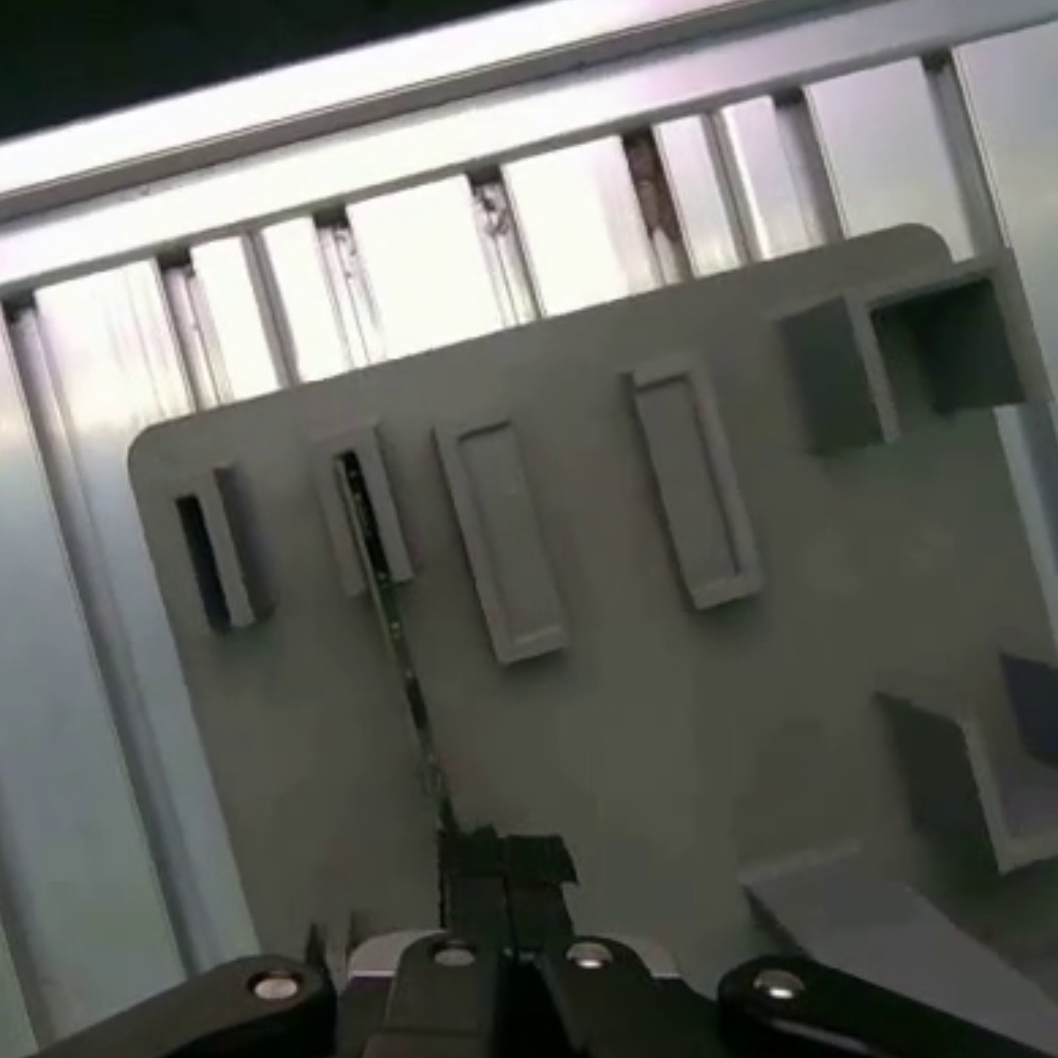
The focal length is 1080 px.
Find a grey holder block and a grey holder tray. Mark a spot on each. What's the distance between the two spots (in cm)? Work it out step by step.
Grey holder block: pixel (1045, 792), depth ≈ 24.1 cm
Grey holder tray: pixel (708, 556), depth ≈ 25.1 cm
Offset in the image plane ≈ 9.1 cm
Depth offset = 25.1 − 24.1 = 1.0 cm
Total distance = √(offset in the image plane² + depth offset²) = √(9.1² + 1.0²) = 9.2 cm
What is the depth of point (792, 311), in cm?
26.2
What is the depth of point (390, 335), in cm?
26.6
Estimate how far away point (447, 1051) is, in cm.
9.1
